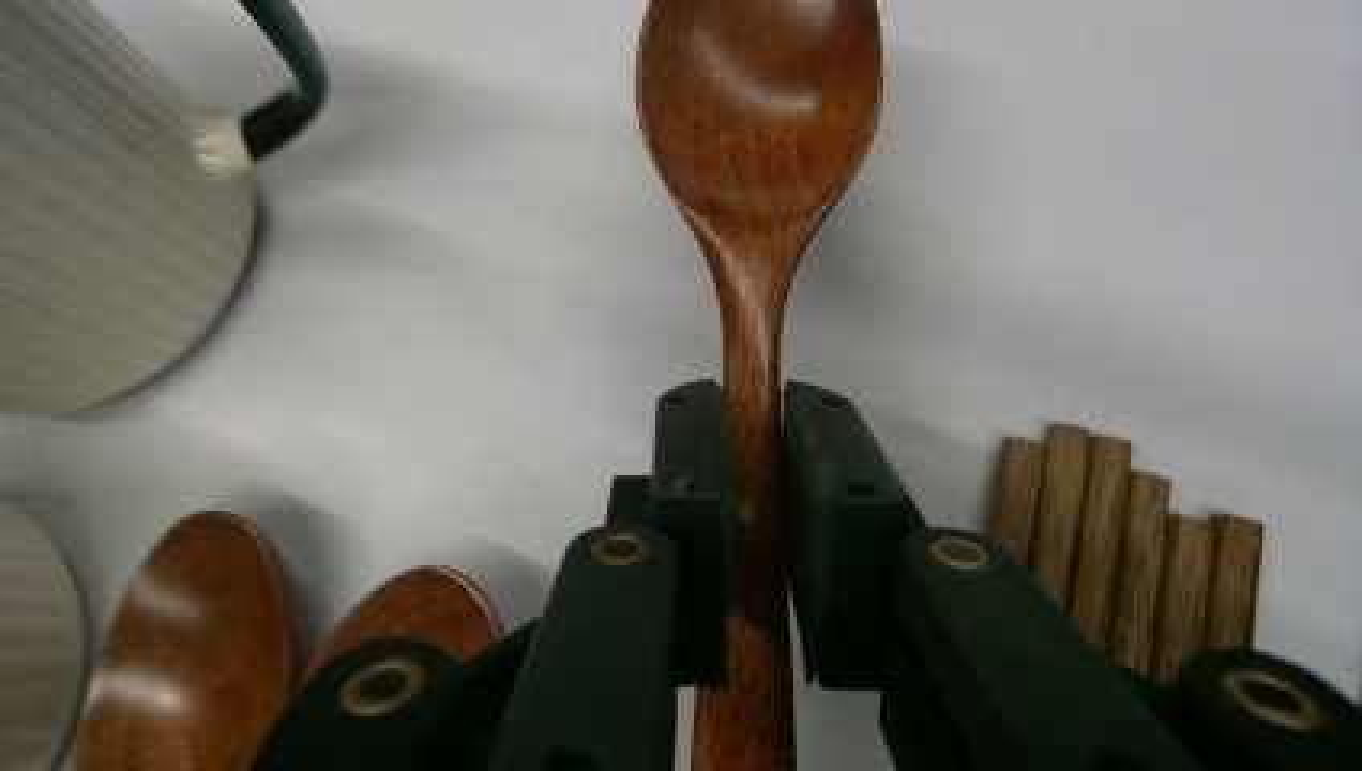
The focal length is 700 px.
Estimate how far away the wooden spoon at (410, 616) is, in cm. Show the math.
True span ~ 2.8 cm
Edge pixels: (331, 629), (489, 605)
Apparent span = sqrt((489 - 331)**2 + (629 - 605)**2) = 160 px
Depth = focal length * true span / apparent span = 700 * 2.8 / 160 = 12.2 cm
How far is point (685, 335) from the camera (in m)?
0.150
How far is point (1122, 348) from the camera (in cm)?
13.7
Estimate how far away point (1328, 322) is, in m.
0.134
